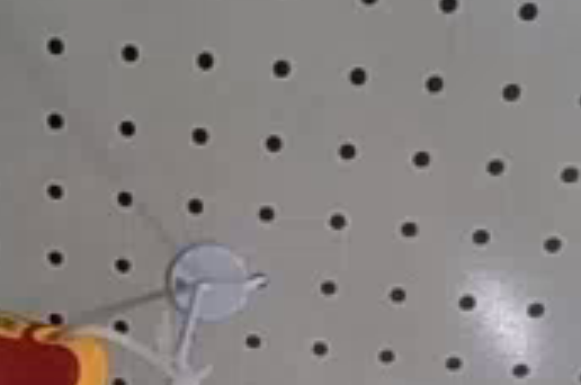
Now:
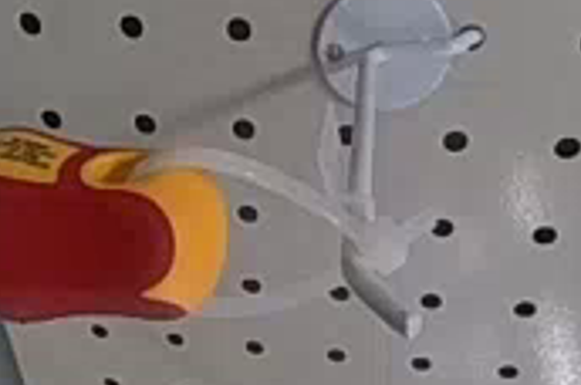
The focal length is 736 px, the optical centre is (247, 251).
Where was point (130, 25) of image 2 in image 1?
[54, 257]
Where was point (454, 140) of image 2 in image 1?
[252, 340]
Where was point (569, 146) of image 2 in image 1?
[320, 348]
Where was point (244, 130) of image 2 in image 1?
[121, 326]
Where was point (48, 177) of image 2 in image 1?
[15, 335]
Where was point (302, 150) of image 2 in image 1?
[158, 342]
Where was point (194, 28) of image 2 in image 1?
[95, 264]
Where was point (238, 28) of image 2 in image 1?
[122, 265]
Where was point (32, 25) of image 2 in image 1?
out of view
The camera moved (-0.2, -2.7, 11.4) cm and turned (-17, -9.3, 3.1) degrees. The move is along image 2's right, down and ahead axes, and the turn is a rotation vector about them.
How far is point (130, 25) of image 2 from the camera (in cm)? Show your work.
Match in image 1: (54, 257)
Lens distortion: small
With the camera's turn undone = (54, 257) rotated by (17, 9.3, -3.1) degrees = (168, 43)
Parallax in x = 168 - 130 = 38 px
Pixels from centre = 168 - 247 = -79 px
Depth = (focal length * move right - pixels from centre * move ahead) / parallax = (736 * (-0.2) - (-79) * 11.4) / 38 = (-147.2 - (-900.6)) / 38 = 753.4 / 38 = 19.8 cm
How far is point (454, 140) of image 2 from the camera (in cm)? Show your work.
Match in image 1: (252, 340)
Lens distortion: small
With the camera's turn undone = (252, 340) rotated by (17, 9.3, -3.1) degrees = (373, 115)
Parallax in x = 373 - 454 = -81 px
Pixels from centre = 373 - 247 = 126 px
Depth = (focal length * move right - pixels from centre * move ahead) / parallax = (736 * (-0.2) - 126 * 11.4) / (-81) = (-147.2 - 1436.4) / (-81) = -1583.6 / (-81) = 19.6 cm
